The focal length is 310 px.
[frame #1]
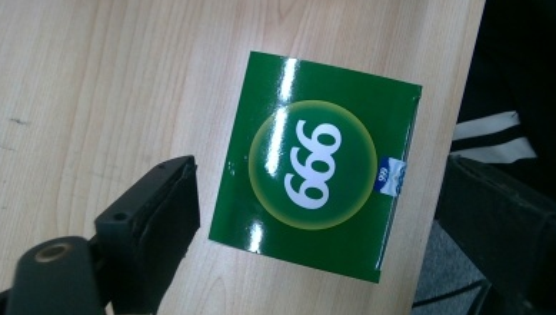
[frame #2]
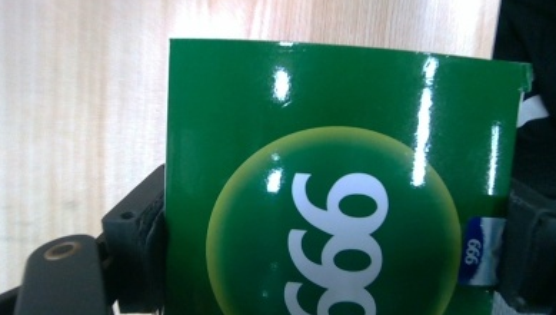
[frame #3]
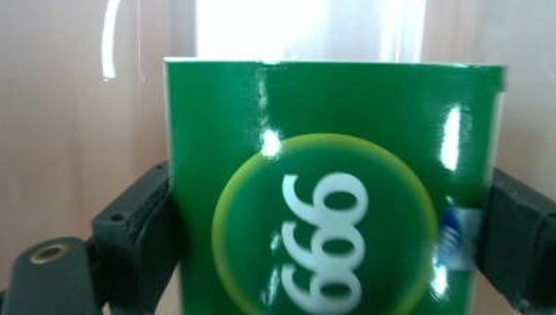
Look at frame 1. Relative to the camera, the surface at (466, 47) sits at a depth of 19 cm.
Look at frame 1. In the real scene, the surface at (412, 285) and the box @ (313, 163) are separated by 13 cm, point to point.
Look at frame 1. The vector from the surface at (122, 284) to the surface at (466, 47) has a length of 22 cm.
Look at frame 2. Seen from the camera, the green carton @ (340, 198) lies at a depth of 7 cm.
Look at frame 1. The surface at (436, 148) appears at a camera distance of 20 cm.
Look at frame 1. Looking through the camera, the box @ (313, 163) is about 13 cm away.
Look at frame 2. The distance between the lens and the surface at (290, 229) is 7 cm.
